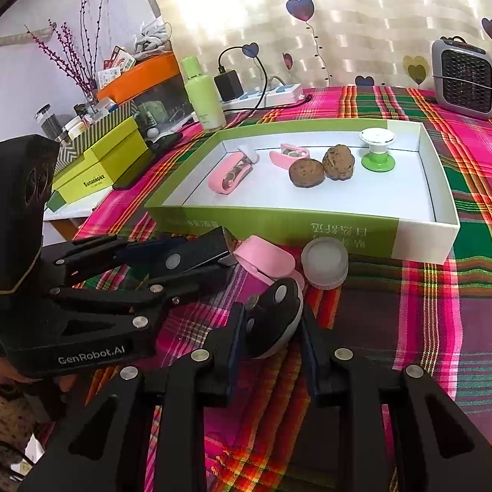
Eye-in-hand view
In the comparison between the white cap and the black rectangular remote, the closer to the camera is the white cap.
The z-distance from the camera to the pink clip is 13 centimeters.
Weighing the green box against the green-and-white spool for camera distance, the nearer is the green box.
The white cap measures 3 centimeters across.
